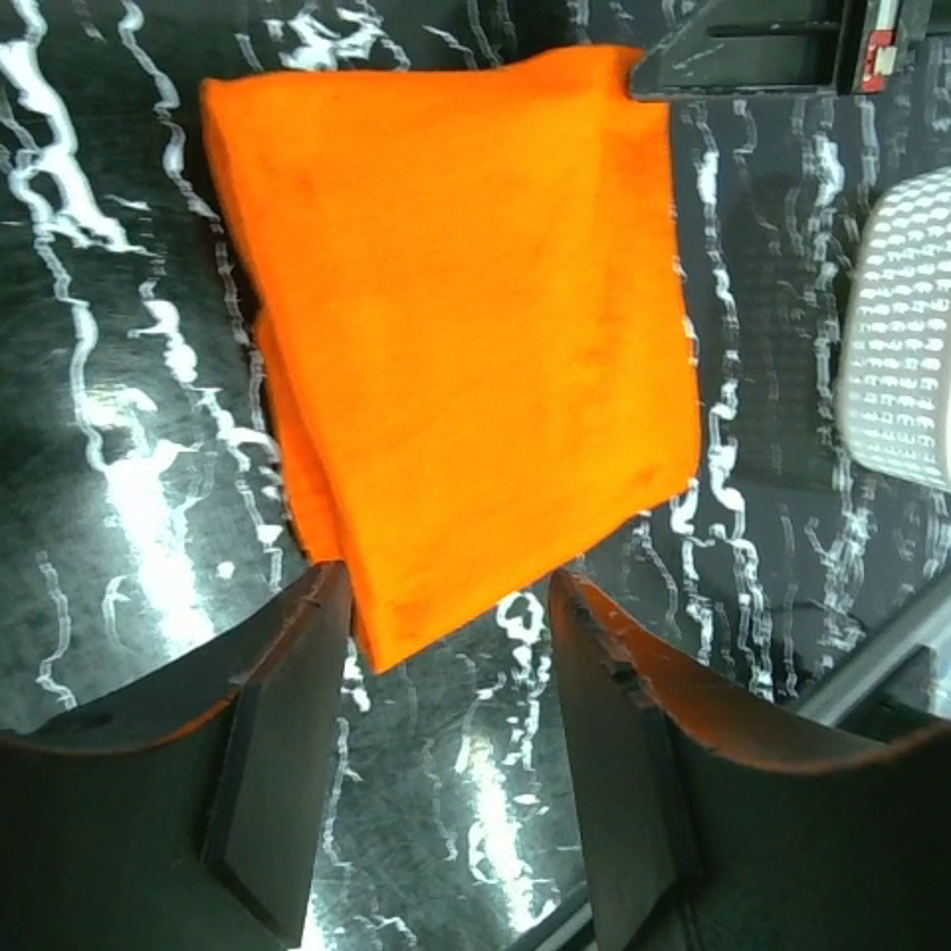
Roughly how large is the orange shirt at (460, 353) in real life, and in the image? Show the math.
True size ≈ 20.6 cm
Edge pixels: (431, 72), (487, 608)
Size in the image = √((487 - 431)² + (608 - 72)²) = 539 px
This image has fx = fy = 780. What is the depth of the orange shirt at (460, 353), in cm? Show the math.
Distance = focal length × true size / size in the image = 780 × 20.6 / 539 = 29.8 cm
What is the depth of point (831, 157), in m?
0.483
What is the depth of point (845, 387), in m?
0.513
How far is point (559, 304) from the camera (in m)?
0.321
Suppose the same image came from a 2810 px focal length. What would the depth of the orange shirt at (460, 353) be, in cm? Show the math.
Distance = focal length × true size / size in the image = 2810 × 20.6 / 539 = 107.4 cm
